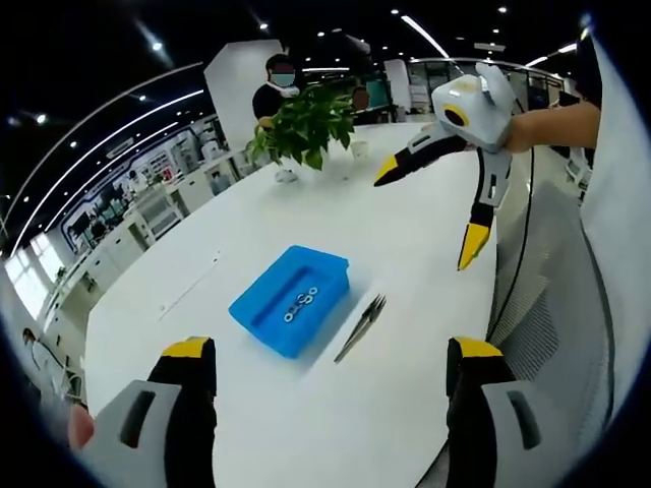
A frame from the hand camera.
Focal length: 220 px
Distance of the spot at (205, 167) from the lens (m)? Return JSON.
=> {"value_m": 2.31}
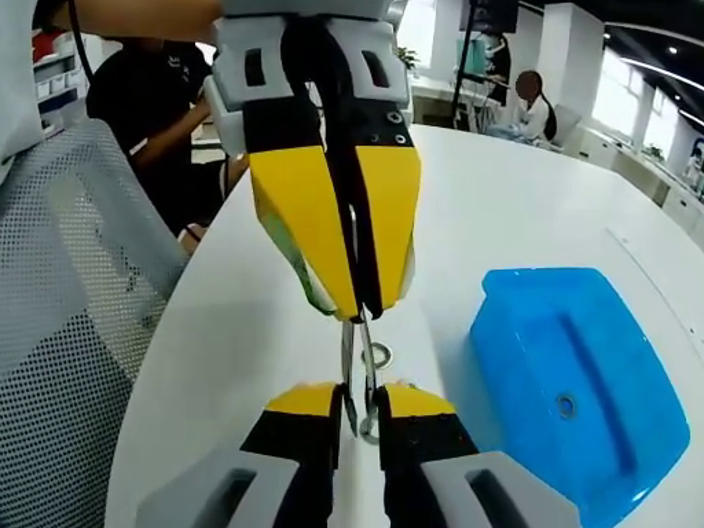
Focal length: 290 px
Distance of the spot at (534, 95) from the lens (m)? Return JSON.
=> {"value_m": 1.60}
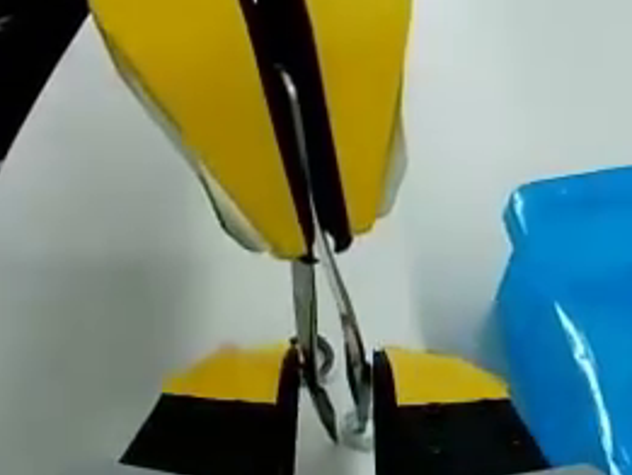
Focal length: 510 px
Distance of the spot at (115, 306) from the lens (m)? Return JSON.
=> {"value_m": 0.18}
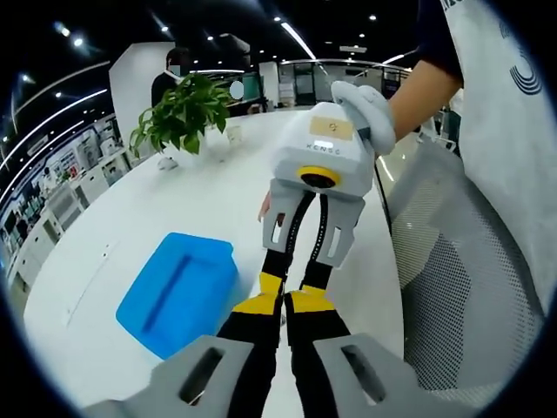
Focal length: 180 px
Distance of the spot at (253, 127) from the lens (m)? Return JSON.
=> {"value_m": 1.04}
